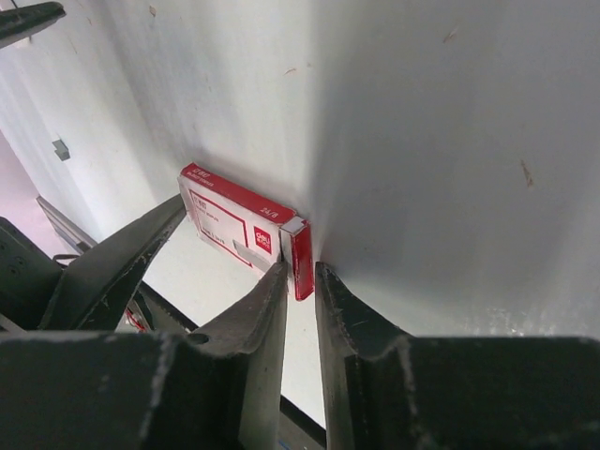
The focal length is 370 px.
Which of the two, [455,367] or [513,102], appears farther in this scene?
[513,102]

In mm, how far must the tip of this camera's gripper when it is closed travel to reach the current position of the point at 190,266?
139

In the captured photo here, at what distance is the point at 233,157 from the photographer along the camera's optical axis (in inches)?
6.00

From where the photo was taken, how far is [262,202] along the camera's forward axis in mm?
146

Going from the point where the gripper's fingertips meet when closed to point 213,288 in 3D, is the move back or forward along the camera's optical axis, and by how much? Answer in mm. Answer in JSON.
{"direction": "forward", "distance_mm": 102}

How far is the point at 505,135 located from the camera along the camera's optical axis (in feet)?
0.248

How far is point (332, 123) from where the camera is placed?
107 millimetres

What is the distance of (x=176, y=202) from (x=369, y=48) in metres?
0.131

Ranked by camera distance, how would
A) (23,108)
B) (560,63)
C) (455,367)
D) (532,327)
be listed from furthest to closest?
(23,108) > (532,327) > (560,63) > (455,367)

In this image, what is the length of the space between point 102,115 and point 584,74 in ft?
0.831

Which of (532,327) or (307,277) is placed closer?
(532,327)

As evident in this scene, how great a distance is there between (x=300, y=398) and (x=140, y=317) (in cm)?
30.5

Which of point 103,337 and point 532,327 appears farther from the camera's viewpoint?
point 532,327

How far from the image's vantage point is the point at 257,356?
0.062m

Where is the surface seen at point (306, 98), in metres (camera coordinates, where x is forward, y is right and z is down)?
(0.109, 0.001, -0.038)

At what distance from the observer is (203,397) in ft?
0.134

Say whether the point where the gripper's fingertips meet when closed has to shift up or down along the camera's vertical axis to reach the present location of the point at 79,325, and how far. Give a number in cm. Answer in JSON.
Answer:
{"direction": "down", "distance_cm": 2.2}

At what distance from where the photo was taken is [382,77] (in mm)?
89

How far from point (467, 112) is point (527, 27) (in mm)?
19

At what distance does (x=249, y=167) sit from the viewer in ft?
0.483

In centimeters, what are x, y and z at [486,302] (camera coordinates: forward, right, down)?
(10.0, 5.0, 2.1)

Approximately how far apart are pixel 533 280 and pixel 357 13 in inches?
2.99

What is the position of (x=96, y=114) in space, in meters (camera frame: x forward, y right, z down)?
(0.243, -0.139, -0.075)

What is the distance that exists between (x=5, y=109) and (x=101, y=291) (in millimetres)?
494

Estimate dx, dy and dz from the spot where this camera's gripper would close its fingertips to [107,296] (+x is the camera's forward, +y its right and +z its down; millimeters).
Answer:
(4, -82, 12)

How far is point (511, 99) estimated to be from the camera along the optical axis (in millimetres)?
72

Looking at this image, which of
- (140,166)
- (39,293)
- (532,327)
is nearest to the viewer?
(532,327)
